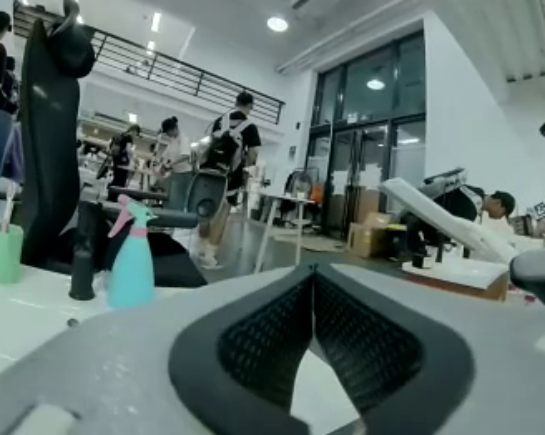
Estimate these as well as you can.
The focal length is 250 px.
What distance is the spot at [117, 43] from the camera at? No need to be exact. 4.3 meters
What's the distance between the spot at [542, 47] and the spot at [117, 57]? No need to be exact. 7.3 meters
Depth to the spot at [183, 47], please. No need to be exact. 5.0 meters
What's the range from the camera to the spot at [542, 47]? No need to be exact. 1.3 meters
Estimate the real-world distance between the spot at [258, 80] and the spot at [117, 43]. No need to be exact. 3.6 meters
Give the depth of the spot at [258, 20] relative to the camera. No need to be exact. 4.9 meters
Estimate how far from the lens the spot at [258, 80] is. No need to be exact. 6.1 meters
